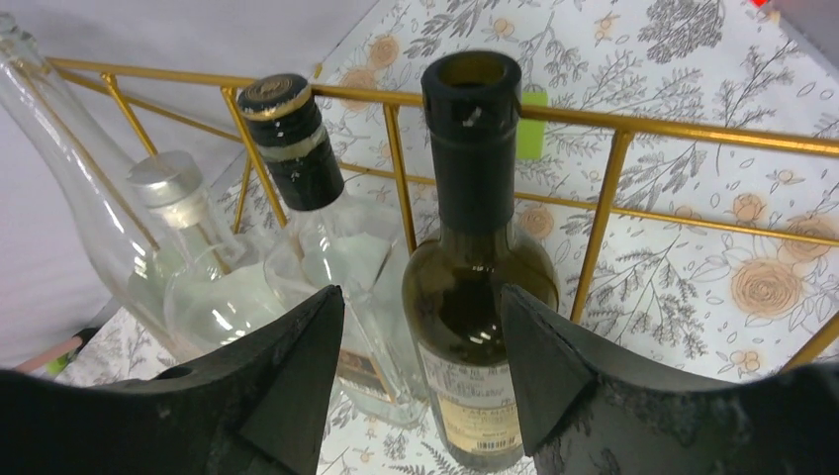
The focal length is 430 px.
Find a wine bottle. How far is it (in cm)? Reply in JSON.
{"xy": [479, 254], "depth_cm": 16.5}
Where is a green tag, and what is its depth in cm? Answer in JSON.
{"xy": [525, 143], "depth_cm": 33.5}
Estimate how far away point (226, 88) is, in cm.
19.4
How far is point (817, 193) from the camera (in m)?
0.277
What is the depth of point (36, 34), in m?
0.250
